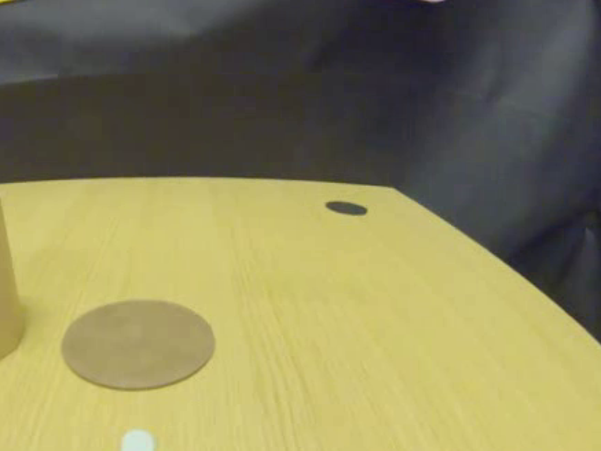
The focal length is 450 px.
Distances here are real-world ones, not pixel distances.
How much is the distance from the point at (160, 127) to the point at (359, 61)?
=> 31.2 centimetres
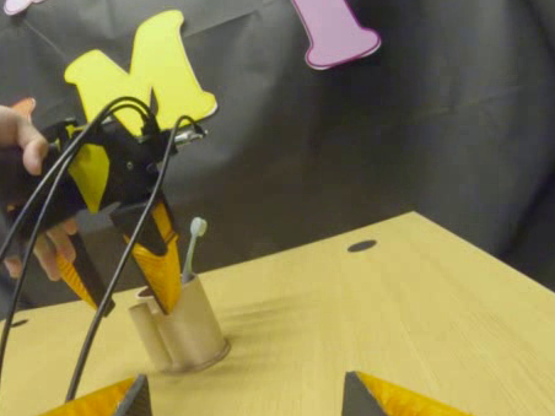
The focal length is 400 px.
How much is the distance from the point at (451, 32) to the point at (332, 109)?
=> 31.5 centimetres
